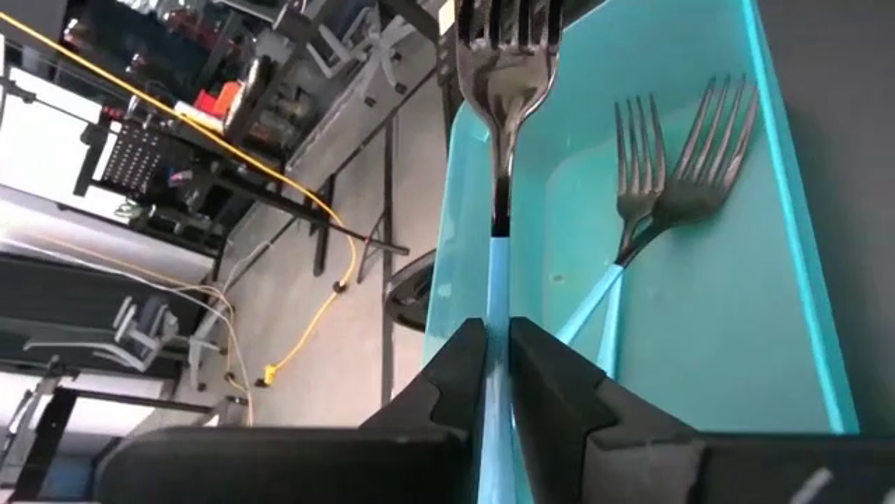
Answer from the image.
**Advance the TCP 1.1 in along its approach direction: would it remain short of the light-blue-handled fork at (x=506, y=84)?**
No

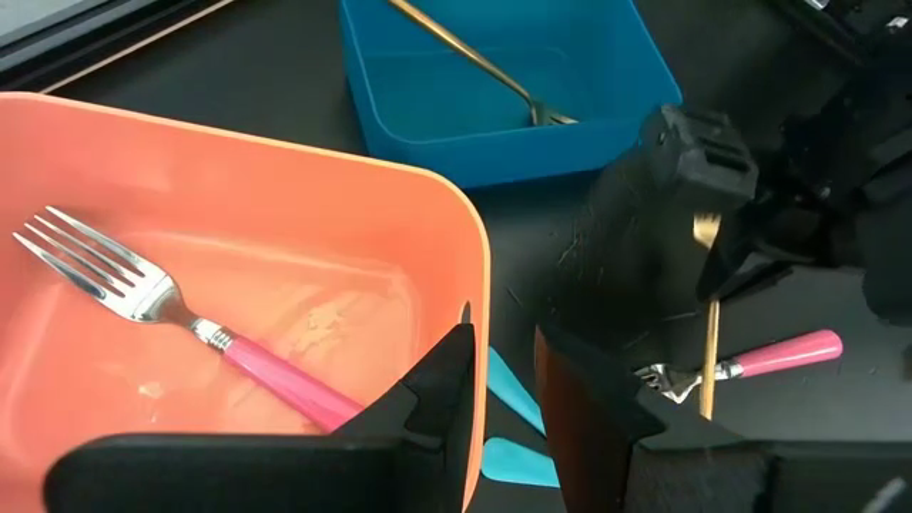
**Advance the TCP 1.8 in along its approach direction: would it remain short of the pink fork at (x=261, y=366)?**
Yes

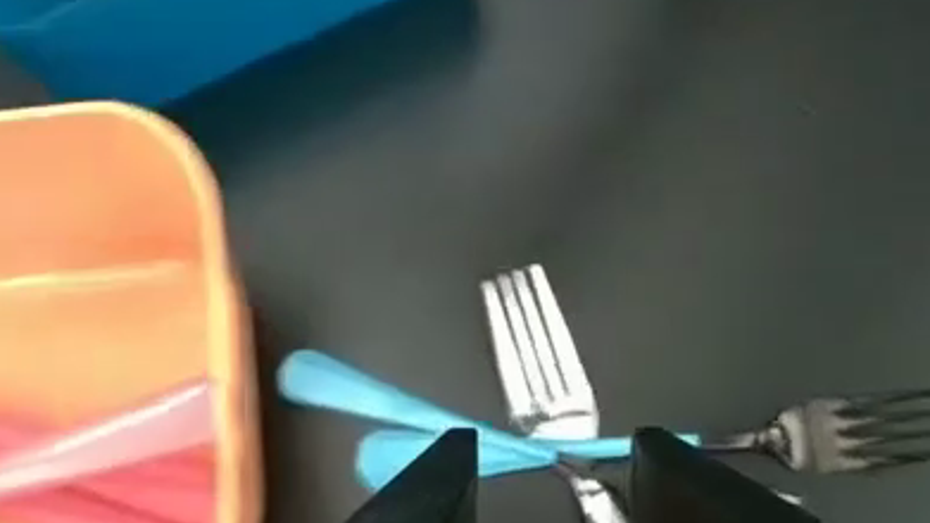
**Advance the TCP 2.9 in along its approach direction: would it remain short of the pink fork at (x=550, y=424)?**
Yes

